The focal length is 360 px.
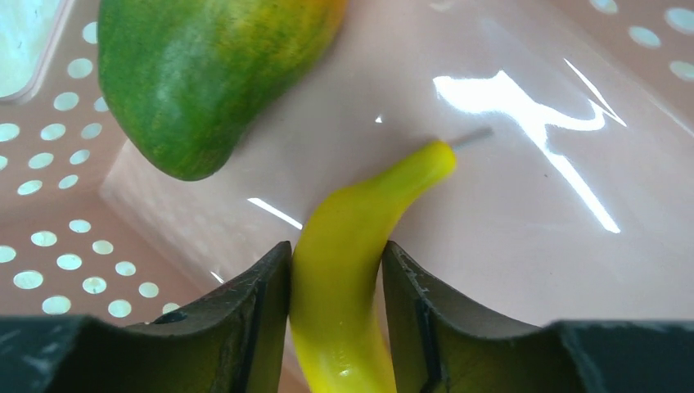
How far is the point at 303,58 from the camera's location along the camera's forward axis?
10.4 centimetres

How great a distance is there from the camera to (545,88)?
12.4 cm

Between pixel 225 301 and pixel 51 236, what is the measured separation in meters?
0.11

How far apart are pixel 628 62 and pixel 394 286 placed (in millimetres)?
107

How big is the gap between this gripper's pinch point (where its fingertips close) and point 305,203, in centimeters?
2.5

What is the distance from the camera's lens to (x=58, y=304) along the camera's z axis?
128 millimetres

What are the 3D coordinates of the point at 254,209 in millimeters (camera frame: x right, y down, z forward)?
(-44, 5, 165)

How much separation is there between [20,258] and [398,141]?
0.492 ft

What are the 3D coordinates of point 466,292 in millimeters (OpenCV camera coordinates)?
(50, 40, 150)

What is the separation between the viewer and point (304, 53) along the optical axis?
103 millimetres

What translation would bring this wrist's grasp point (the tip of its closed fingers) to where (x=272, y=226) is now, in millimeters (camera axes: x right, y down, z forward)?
(-31, -8, 16)

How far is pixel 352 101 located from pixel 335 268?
6.6 cm

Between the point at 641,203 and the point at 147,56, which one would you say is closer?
the point at 147,56

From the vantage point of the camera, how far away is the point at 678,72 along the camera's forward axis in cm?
11.2

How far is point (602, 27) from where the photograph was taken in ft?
0.38

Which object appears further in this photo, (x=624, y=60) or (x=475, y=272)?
(x=475, y=272)

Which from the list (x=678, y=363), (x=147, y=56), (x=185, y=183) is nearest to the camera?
(x=678, y=363)

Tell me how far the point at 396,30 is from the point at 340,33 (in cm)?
2.2

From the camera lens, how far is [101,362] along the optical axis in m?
0.03

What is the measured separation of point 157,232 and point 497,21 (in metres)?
0.18

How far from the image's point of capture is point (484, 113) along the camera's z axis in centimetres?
13.1

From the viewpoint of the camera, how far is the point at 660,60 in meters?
0.11

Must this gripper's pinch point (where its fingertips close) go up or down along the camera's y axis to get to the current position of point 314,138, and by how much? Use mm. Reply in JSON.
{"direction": "up", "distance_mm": 46}

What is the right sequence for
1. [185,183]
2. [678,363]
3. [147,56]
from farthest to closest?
[185,183] → [147,56] → [678,363]

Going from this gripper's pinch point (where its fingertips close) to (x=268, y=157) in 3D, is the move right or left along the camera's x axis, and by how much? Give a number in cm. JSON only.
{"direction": "left", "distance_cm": 3.1}

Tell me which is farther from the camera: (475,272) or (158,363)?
(475,272)

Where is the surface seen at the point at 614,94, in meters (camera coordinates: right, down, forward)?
(0.091, -0.036, 0.119)
